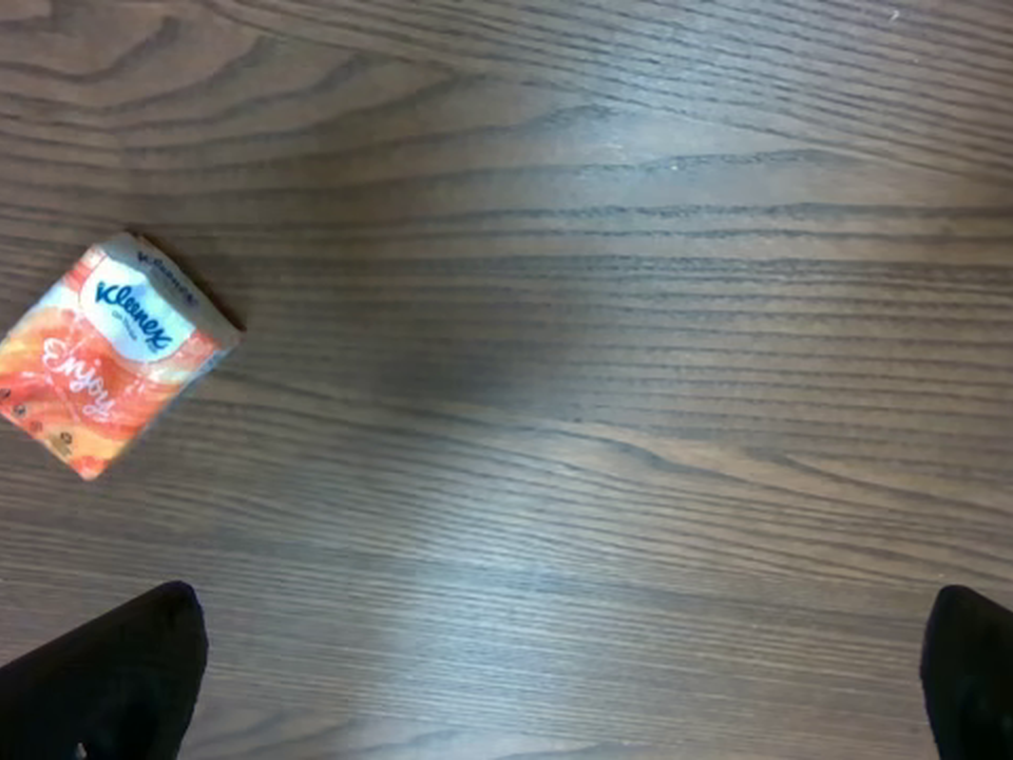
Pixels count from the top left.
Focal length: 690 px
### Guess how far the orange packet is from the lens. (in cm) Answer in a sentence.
From where the picture was taken, the orange packet is about 23.1 cm away.

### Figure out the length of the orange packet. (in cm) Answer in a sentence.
The overall length of the orange packet works out to 7.8 cm.

